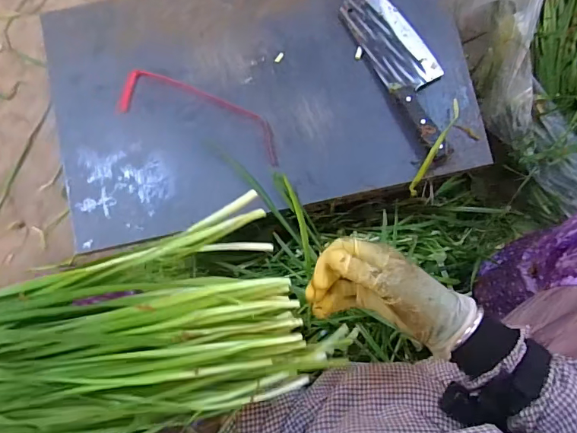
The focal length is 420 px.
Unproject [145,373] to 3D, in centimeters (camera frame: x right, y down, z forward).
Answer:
(-9.8, 11.1, 30.1)

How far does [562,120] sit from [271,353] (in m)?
0.644

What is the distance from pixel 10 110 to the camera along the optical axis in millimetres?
1020

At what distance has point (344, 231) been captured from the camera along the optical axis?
686mm

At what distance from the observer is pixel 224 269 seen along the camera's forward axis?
70.0 cm

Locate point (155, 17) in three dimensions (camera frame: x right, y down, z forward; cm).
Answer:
(-18.6, -28.3, 67.4)

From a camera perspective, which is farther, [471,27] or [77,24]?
[471,27]

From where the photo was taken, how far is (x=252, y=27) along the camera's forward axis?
2.145 feet

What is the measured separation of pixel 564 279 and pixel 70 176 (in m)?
0.656

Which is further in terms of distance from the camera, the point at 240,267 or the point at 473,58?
the point at 473,58

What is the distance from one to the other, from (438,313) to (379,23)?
0.463m

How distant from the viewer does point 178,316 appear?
0.312 m

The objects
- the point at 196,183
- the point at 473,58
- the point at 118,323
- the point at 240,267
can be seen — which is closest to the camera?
the point at 118,323

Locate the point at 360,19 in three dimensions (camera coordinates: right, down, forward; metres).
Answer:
(0.111, -0.286, 0.643)

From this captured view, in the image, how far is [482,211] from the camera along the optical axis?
0.779 metres

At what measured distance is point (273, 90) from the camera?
2.103 ft

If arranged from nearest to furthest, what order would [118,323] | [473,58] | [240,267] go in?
[118,323] < [240,267] < [473,58]

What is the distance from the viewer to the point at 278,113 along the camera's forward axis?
2.082 ft

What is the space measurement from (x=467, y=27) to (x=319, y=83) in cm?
55.8

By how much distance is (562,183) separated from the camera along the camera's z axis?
67.4cm

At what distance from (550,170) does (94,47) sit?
73.1 cm

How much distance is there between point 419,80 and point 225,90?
0.920 ft

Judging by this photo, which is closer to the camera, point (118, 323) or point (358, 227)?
point (118, 323)
